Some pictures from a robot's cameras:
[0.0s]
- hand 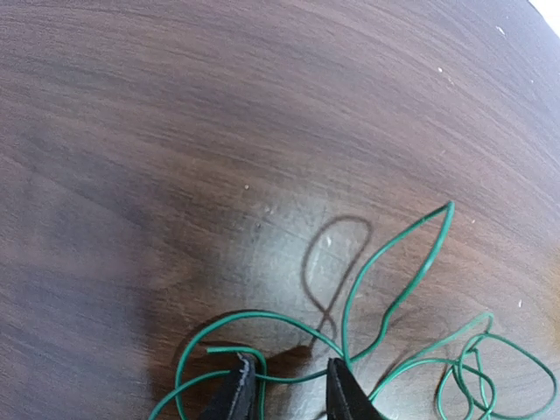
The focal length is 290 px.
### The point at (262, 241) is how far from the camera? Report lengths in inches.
4.1 in

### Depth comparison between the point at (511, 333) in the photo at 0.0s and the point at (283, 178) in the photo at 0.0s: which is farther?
The point at (511, 333) in the photo at 0.0s

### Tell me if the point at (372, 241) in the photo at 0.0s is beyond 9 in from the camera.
No

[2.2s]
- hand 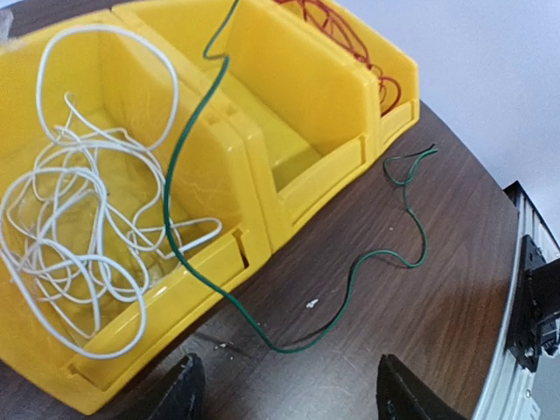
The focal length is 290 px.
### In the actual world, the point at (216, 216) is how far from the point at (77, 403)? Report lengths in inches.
4.3 in

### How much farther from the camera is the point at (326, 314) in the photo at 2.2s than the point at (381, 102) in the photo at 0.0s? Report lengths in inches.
2.0 in

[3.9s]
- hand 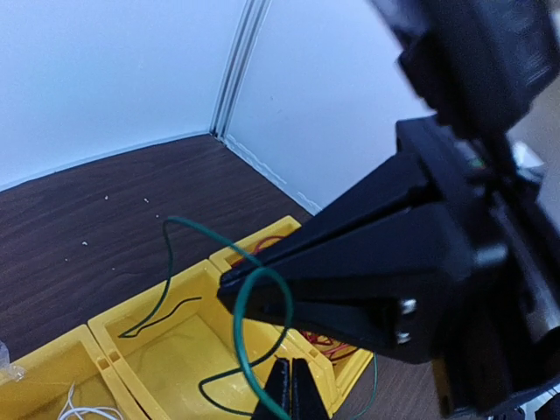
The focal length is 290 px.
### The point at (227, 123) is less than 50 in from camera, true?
Yes

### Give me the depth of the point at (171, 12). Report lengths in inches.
14.5 in

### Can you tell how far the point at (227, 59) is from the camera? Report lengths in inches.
20.7 in

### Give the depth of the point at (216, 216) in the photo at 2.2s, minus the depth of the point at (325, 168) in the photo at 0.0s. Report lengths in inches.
1.2 in

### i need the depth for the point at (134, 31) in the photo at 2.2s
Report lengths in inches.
5.0 in

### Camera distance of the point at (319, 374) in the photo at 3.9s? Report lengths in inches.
8.1 in

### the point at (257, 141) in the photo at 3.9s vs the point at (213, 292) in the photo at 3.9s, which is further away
The point at (257, 141) in the photo at 3.9s

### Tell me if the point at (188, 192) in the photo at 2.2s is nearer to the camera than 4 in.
No

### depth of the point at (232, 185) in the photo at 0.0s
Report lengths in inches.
4.1 in

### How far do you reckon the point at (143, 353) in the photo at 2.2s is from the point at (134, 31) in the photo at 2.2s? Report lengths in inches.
6.5 in

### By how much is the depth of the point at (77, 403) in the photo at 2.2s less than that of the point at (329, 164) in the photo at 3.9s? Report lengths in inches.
16.9 in

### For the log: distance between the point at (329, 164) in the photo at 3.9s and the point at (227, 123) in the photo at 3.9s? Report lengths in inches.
10.0 in

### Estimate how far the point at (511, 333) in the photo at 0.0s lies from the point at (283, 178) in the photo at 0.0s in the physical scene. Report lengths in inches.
6.6 in

